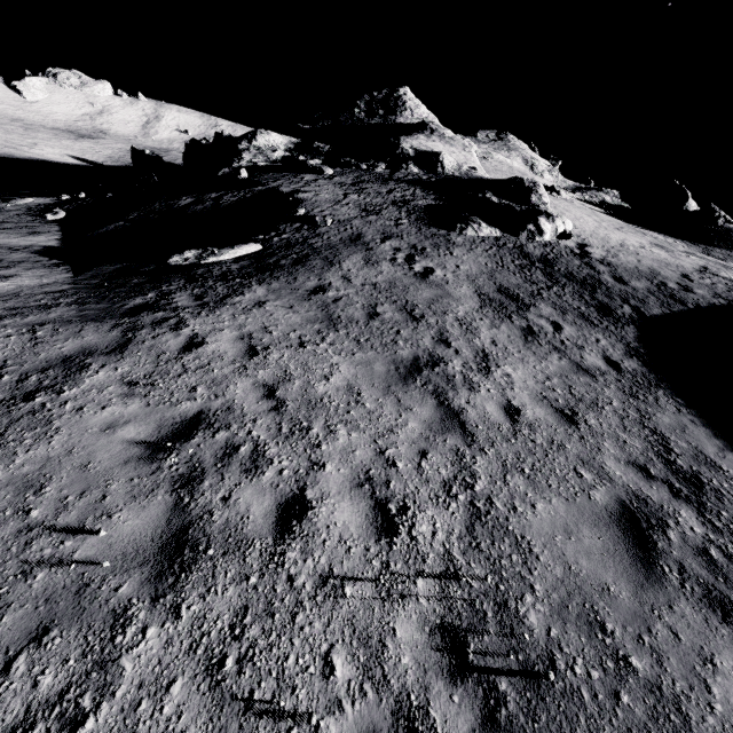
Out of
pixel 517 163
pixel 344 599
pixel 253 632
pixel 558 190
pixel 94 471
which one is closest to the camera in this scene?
pixel 253 632

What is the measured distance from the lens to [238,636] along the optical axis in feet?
9.91

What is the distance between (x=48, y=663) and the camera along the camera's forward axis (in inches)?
106

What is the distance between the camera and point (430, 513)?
14.3ft

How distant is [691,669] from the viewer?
10.6 feet

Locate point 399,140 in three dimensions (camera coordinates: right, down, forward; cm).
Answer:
(269, -1864, 3020)

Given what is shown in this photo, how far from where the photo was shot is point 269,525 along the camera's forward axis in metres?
3.88

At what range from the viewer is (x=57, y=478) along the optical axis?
4020 millimetres

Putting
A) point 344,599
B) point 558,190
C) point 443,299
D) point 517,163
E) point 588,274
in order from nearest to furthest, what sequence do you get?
point 344,599 < point 443,299 < point 588,274 < point 558,190 < point 517,163

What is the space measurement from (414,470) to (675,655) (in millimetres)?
2940

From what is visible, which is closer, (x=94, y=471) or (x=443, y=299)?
(x=94, y=471)

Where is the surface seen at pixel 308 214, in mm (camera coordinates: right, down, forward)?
(-2599, -6819, 16469)

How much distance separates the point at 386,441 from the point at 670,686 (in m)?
3.56

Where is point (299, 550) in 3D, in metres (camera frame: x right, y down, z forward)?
(-0.68, 1.86, 3.70)

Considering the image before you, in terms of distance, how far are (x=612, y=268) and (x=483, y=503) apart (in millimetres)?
15351

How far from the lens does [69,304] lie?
782 cm

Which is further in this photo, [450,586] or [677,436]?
[677,436]

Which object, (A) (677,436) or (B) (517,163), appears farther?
(B) (517,163)

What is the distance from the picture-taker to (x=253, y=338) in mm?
7312

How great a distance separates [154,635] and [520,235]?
19262 mm

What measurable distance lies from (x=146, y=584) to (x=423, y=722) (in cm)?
253

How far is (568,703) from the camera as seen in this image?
298 centimetres

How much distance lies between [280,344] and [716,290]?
17449 millimetres
